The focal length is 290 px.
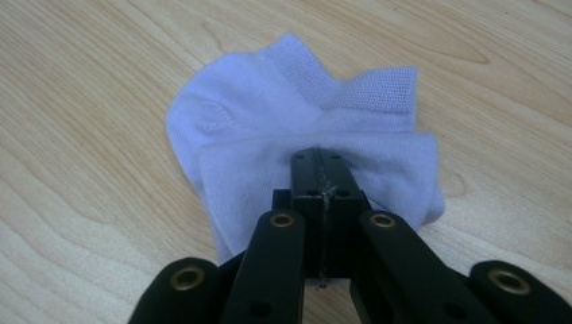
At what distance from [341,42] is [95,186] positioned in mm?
125

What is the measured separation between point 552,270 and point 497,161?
0.04 meters

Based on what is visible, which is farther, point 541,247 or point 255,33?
point 255,33

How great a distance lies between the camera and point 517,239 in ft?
0.36

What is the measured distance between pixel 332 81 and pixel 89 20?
0.13 meters

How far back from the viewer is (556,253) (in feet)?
0.35

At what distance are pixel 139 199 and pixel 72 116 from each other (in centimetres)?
5.1

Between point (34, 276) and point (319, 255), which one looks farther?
point (34, 276)

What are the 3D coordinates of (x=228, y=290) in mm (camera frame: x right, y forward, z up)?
(-12, 61, -27)

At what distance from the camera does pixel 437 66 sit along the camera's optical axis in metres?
0.14

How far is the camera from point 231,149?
9.8 centimetres

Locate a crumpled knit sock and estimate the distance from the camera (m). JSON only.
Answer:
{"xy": [270, 101], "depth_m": 0.108}

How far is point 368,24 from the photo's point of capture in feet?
0.47

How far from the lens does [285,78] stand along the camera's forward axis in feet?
0.37

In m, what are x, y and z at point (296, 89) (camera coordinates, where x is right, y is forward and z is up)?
(0.004, 0.112, 0.027)

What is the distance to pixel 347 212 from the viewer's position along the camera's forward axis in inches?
2.88

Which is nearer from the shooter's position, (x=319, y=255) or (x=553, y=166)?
(x=319, y=255)

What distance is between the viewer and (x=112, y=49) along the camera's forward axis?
5.47 inches
